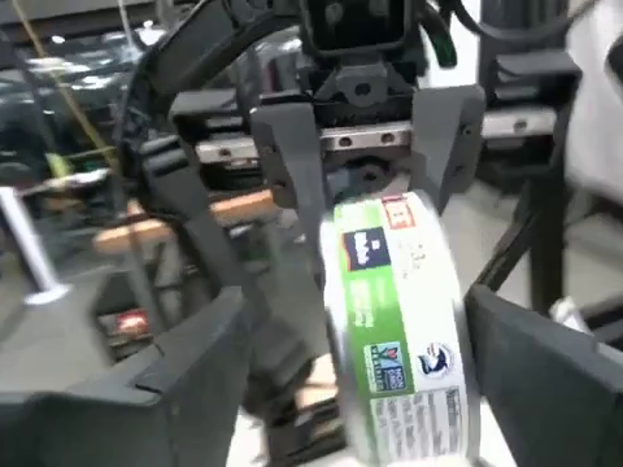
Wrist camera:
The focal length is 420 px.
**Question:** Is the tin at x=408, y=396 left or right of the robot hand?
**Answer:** right

